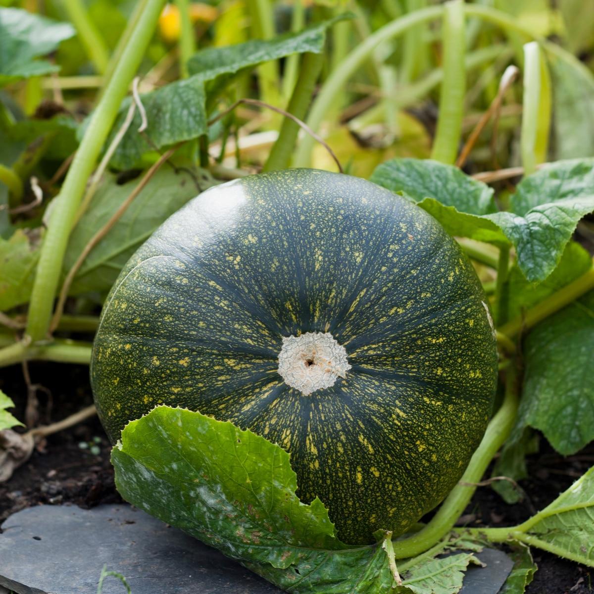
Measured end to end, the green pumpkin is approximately 214 millimetres.
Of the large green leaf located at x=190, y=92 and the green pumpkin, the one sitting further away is the large green leaf.
